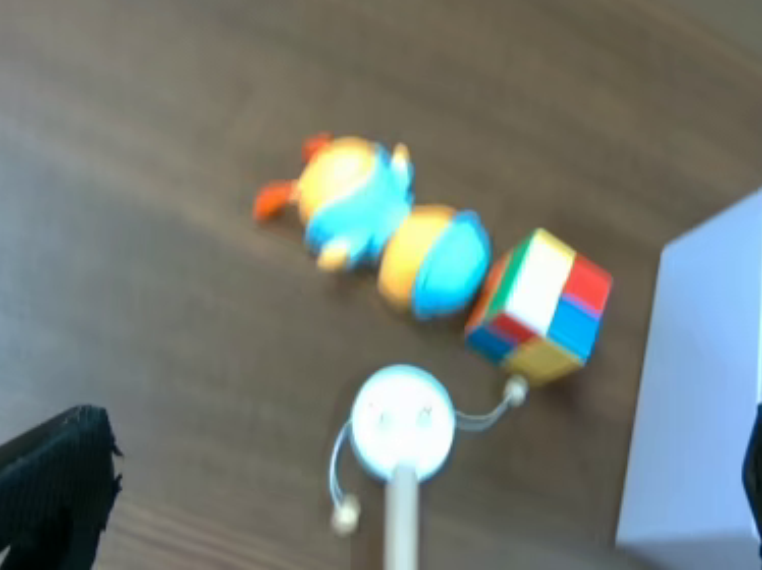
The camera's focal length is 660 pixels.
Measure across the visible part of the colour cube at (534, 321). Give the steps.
Real size ≈ 7.1 cm
Opposite edges: (508, 369), (574, 252)
Apparent size = √((574 - 508)² + (369 - 252)²) = 134 px
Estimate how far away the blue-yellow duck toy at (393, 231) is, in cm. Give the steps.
Real size ≈ 10.4 cm
Opposite edges: (305, 163), (473, 293)
Apparent size = √((473 - 305)² + (293 - 163)²) = 212 px
Depth = focal length × real size / apparent size = 660 × 10.4 / 212 = 32.4 cm
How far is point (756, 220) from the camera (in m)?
0.359
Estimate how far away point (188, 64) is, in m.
0.363
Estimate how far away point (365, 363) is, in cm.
32.5
